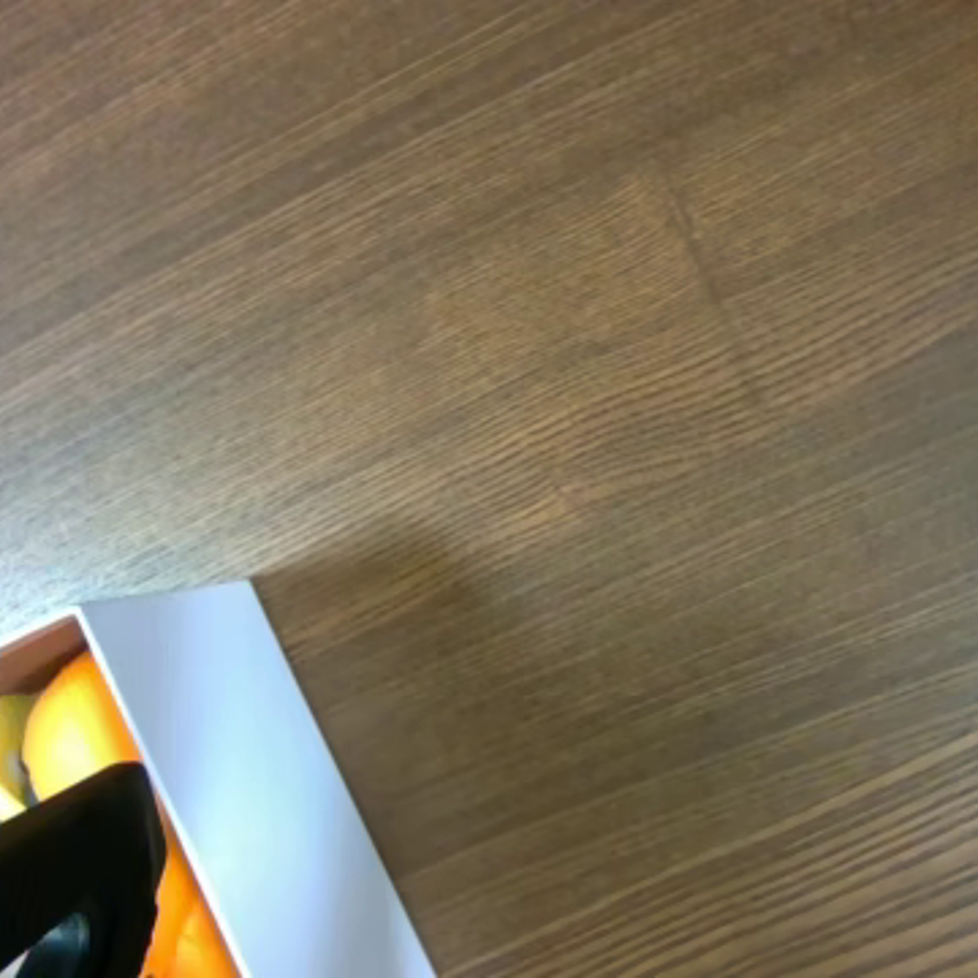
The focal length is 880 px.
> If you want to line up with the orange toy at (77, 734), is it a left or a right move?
Left
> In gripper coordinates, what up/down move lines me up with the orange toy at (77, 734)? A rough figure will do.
Down: 10 centimetres
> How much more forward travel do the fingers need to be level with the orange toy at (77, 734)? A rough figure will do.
Roughly 13 centimetres
